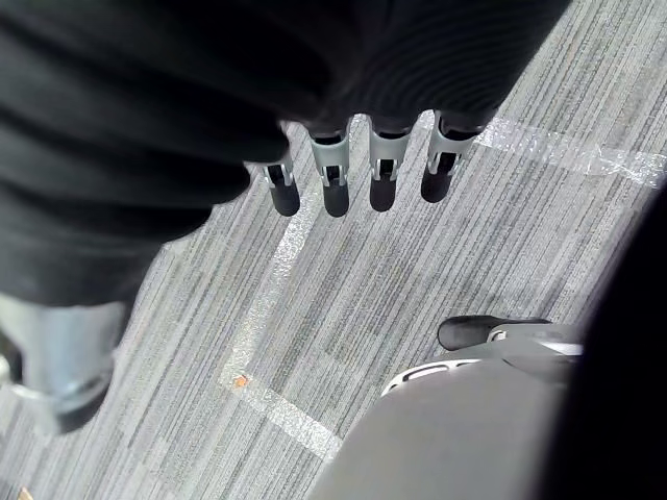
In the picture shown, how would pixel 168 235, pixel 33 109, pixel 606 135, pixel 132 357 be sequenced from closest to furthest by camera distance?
pixel 33 109
pixel 168 235
pixel 606 135
pixel 132 357

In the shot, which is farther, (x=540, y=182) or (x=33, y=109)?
(x=540, y=182)

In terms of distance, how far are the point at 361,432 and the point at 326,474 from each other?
22 millimetres

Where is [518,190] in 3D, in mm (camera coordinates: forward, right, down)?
(539, 331, -124)

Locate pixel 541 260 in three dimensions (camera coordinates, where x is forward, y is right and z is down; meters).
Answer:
(0.520, 0.358, -0.002)

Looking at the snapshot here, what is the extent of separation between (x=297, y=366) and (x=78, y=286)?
1.914 feet

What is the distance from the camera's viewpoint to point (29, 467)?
805 mm

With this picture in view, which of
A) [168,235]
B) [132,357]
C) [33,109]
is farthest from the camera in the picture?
[132,357]

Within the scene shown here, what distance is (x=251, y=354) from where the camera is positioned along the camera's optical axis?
645 mm

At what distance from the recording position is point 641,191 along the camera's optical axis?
488 millimetres

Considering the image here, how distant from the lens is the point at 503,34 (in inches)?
2.37

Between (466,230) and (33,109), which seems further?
(466,230)

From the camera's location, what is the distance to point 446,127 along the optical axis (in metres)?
0.102

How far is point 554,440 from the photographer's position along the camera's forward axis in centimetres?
11.5

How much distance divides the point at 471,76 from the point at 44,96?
8.0 cm

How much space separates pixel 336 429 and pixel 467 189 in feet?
1.637

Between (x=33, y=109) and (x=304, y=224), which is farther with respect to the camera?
(x=304, y=224)

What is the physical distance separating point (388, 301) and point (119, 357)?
2.122 feet

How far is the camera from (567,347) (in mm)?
303

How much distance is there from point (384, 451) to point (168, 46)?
137 millimetres

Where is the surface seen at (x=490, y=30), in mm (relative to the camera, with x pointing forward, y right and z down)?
(59, 31, -44)

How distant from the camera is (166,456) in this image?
0.686 meters

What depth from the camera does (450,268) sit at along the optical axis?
1.821 feet
